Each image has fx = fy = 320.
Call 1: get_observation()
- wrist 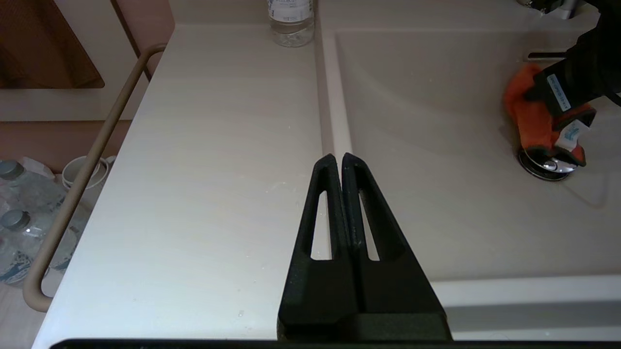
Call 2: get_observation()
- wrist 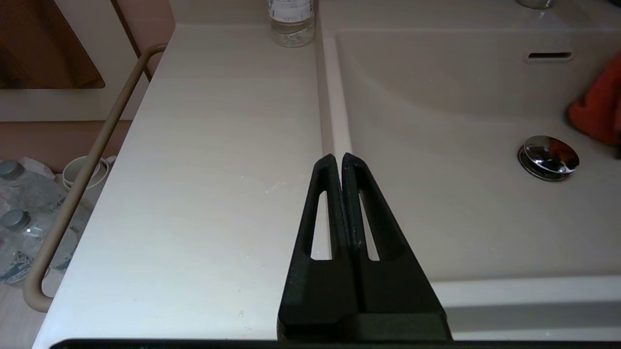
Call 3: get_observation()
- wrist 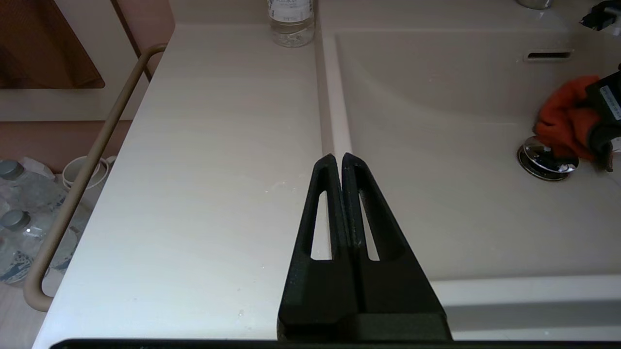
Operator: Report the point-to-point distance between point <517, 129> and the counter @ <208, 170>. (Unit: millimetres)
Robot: 418 millimetres.
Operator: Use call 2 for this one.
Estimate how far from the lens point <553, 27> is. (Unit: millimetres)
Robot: 393 millimetres.
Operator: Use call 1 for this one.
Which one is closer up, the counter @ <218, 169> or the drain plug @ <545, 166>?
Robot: The counter.
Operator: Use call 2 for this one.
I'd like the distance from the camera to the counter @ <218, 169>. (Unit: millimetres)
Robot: 320 millimetres.
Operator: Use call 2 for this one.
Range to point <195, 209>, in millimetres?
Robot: 291 millimetres.
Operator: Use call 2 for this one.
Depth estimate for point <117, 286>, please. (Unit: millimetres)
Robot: 246 millimetres.
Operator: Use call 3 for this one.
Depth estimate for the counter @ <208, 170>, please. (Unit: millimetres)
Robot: 319 millimetres.
